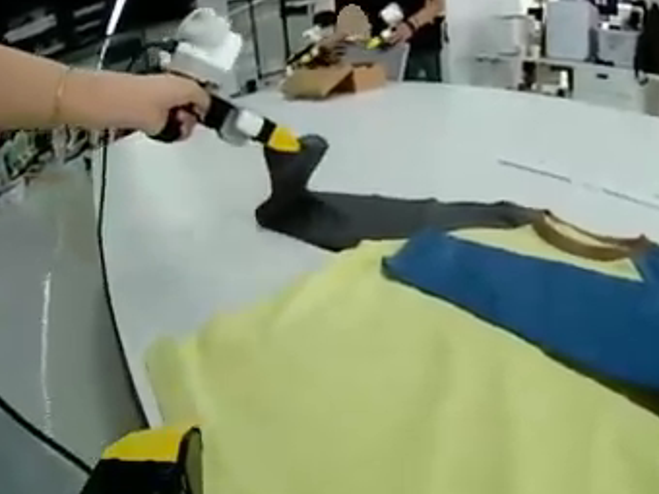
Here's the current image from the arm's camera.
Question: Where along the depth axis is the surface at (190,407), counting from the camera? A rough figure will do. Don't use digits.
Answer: twenty-eight centimetres

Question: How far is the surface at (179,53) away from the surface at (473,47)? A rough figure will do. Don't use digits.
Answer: two hundred ninety-one centimetres

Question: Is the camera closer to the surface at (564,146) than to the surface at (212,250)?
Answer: no

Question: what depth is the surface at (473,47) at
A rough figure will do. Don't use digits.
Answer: two hundred sixty-seven centimetres

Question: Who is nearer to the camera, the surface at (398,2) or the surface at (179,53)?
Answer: the surface at (179,53)

